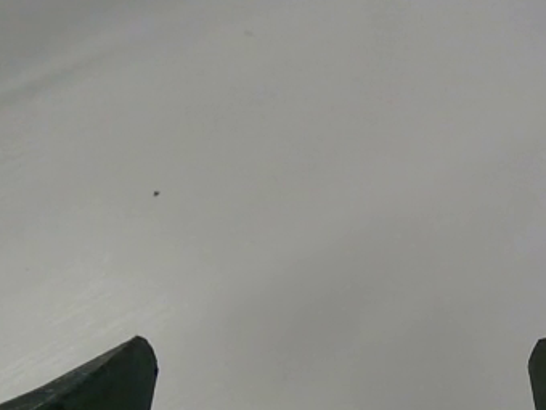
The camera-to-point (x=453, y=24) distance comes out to 472mm.
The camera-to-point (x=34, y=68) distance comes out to 482mm.
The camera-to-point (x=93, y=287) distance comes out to 393mm.
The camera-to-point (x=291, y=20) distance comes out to 486mm.
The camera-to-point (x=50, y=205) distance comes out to 424mm.
